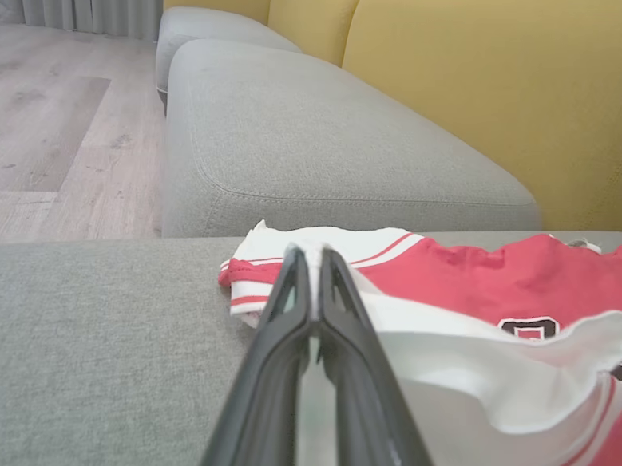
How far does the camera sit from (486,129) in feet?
2.542

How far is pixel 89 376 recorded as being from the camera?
165mm

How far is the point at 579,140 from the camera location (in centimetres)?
60.3

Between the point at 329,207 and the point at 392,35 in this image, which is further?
the point at 392,35

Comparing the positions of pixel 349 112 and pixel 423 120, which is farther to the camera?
pixel 423 120

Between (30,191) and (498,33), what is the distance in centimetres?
111.5

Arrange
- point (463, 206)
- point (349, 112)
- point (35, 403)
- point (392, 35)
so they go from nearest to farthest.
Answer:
point (35, 403) < point (463, 206) < point (349, 112) < point (392, 35)

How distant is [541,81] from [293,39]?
1.506 meters

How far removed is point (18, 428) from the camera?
141mm

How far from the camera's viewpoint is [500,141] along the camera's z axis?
2.440 feet

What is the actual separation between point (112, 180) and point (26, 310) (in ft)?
3.194

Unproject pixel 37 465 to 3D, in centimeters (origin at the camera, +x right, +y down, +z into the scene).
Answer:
(-9.5, 8.1, 13.1)

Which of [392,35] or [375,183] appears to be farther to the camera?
[392,35]

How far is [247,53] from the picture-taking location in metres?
1.029

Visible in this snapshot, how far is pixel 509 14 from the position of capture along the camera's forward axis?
73.9cm

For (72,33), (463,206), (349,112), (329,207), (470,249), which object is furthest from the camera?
(72,33)

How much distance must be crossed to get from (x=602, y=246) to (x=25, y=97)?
185.6 cm

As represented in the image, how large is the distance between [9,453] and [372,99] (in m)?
0.842

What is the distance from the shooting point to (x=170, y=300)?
21.6 centimetres

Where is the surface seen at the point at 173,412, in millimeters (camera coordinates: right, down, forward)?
(-56, 73, 157)

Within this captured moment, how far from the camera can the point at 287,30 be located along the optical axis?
6.505 ft

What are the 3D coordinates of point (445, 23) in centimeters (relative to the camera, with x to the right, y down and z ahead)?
(31.6, -49.6, 90.5)

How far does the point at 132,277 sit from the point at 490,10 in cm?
87.7
